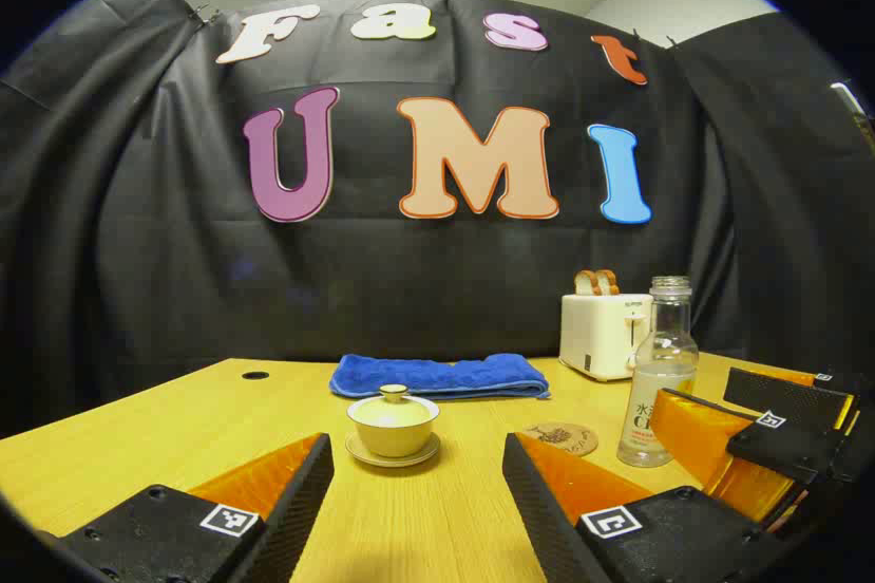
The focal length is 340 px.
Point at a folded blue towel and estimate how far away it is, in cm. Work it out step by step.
Location: (439, 376)
Edges: (331, 377), (544, 376)
Span in the image = sqrt((544 - 331)**2 + (377 - 376)**2) = 213 px
Actual span ~ 34.0 cm
Distance = focal length * actual span / span in the image = 340 * 34.0 / 213 = 54.3 cm
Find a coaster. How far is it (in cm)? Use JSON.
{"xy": [560, 437], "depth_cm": 33.2}
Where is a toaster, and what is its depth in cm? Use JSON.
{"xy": [603, 333], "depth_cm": 50.8}
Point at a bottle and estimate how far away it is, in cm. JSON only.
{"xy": [660, 374], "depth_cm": 23.6}
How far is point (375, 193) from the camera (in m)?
0.675
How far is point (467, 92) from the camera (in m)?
0.659
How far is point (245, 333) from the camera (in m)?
0.714
